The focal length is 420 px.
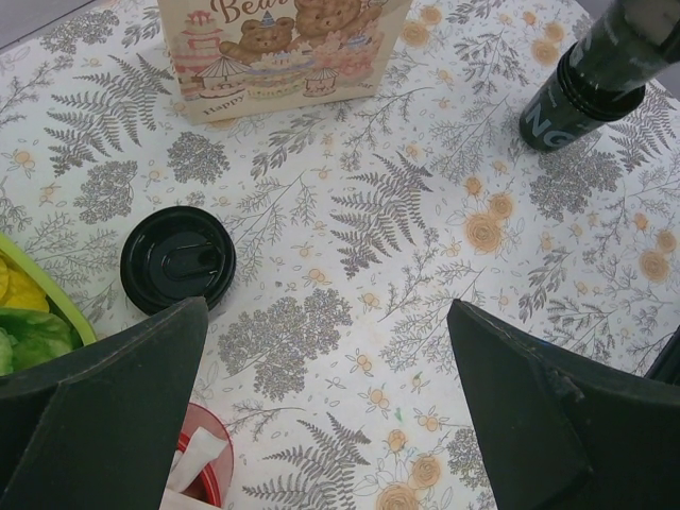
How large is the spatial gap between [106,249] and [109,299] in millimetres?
48

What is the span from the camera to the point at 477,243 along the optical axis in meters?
0.46

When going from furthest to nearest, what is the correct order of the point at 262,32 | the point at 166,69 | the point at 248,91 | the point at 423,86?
the point at 423,86
the point at 166,69
the point at 248,91
the point at 262,32

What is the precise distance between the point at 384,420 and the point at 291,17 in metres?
0.36

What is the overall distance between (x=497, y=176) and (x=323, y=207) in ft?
0.69

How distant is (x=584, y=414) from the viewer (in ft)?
0.23

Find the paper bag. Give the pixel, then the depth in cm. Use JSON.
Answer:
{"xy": [276, 52], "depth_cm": 35.9}

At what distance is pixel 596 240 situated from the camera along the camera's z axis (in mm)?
486

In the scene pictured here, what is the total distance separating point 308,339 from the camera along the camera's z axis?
15.76 inches

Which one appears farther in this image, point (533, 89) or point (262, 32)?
point (533, 89)

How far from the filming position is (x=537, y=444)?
87 millimetres

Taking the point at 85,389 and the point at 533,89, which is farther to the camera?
the point at 533,89

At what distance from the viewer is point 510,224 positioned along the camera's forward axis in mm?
471

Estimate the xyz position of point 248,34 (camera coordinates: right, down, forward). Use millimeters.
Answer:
(-66, -177, 327)

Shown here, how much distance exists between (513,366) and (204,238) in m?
0.30

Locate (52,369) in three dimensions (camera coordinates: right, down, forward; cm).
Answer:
(-5.7, 2.2, 8.4)

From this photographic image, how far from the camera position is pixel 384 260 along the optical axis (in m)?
0.43

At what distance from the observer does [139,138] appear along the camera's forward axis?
1.380 ft
